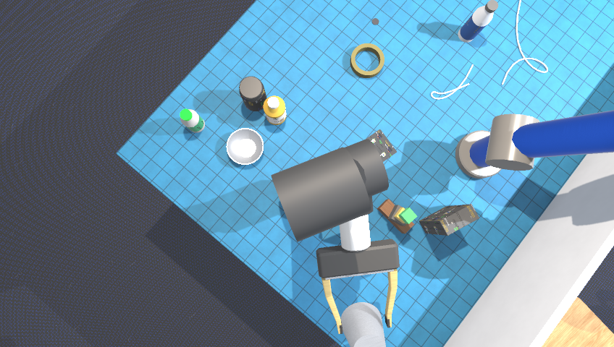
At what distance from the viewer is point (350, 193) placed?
506 mm

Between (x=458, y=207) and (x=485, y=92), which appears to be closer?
(x=458, y=207)

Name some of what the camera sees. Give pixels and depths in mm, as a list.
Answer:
- cup (363, 325): 747 mm
- bottle (274, 110): 1041 mm
- bowl (245, 146): 1133 mm
- box (449, 219): 952 mm

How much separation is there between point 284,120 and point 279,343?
126.0cm

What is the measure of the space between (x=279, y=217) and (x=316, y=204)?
24.60 inches

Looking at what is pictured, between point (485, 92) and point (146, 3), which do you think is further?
point (146, 3)

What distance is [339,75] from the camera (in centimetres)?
116.9

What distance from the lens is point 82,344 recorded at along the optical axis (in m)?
1.882

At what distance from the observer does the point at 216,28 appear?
2.091 metres

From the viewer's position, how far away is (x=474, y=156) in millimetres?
1085

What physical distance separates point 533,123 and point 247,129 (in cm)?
73.4

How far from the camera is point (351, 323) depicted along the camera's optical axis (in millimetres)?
769

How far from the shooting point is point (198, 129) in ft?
3.645

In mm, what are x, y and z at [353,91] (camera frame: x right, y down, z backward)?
(142, -249, -1164)

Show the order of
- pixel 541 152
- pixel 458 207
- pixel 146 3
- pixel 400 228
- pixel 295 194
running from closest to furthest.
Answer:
pixel 295 194 < pixel 541 152 < pixel 458 207 < pixel 400 228 < pixel 146 3

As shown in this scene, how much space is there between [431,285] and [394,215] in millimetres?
247

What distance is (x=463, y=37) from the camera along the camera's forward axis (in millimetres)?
1172

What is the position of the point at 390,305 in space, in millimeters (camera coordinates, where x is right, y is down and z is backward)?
(165, 260, -755)
